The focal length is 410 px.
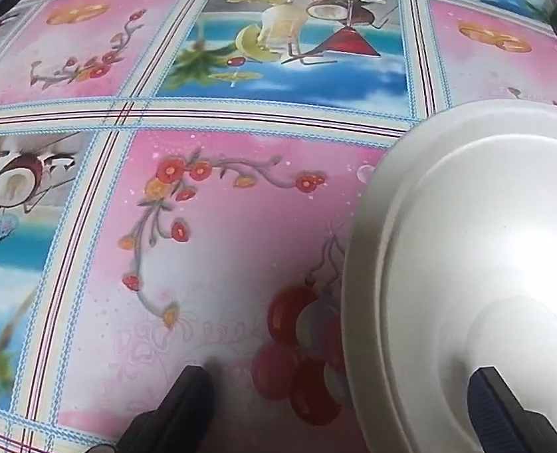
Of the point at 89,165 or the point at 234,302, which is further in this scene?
the point at 89,165

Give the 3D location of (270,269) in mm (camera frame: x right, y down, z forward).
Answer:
(-3, 15, 142)

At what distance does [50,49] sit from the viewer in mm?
221

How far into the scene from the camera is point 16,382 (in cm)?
12.1

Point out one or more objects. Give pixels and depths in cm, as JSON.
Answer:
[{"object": "bench", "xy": [225, 237], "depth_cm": 14.8}, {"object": "white plate", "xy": [536, 318], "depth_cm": 12.5}]

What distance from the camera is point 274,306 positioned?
5.30 inches

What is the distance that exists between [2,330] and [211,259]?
9.1 cm

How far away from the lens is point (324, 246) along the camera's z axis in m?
0.146

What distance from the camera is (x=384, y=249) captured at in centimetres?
9.5

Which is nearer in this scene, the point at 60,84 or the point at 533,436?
the point at 533,436

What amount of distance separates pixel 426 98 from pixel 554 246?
0.321 feet

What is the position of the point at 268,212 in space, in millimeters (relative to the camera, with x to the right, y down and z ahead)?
(-4, -5, 154)

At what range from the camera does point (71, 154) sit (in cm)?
17.2

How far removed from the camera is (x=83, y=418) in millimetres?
116

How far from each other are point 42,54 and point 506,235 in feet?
0.913

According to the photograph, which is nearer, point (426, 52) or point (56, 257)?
point (56, 257)

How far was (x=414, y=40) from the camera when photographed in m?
0.214

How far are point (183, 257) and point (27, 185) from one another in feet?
0.299
